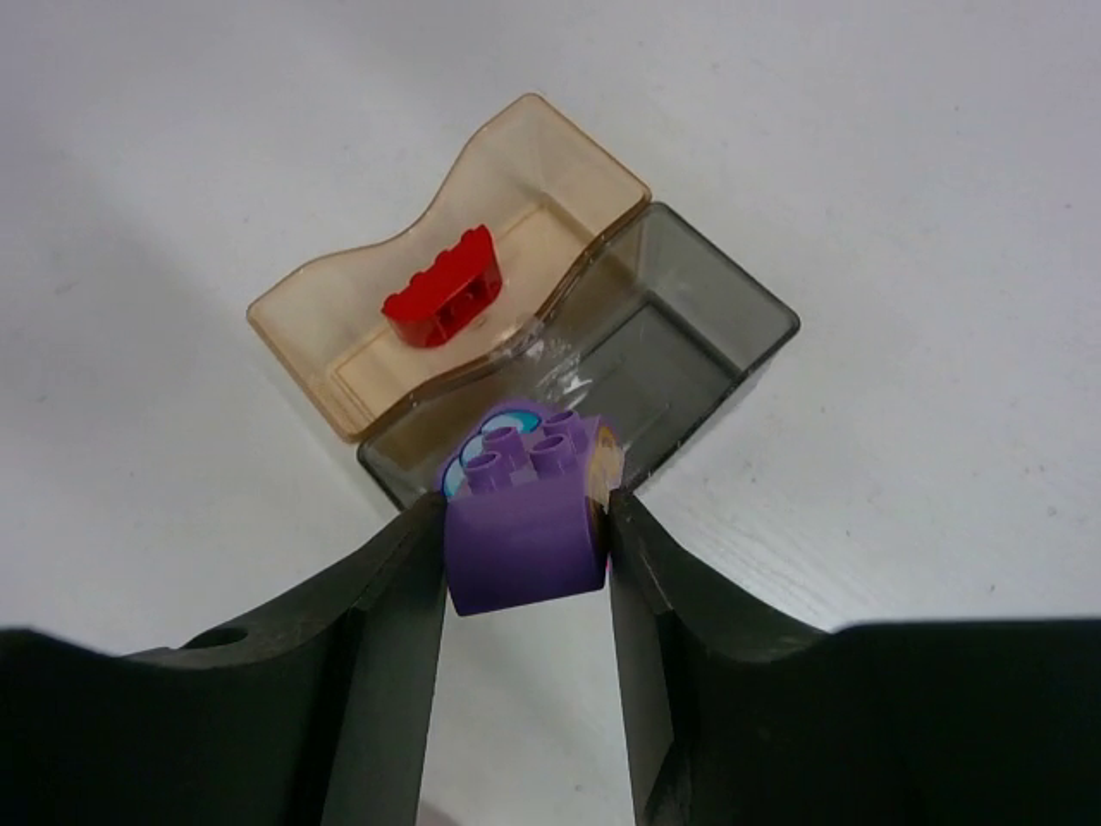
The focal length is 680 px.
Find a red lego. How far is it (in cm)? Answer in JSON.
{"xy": [444, 289], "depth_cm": 30.8}
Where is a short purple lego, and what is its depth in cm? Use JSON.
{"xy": [525, 548], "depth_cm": 12.8}
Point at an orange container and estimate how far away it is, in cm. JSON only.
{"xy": [336, 329], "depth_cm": 32.7}
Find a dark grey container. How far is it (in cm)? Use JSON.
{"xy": [723, 329], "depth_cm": 30.4}
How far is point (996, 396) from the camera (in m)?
0.304
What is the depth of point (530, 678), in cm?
28.4
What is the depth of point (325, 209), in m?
0.369
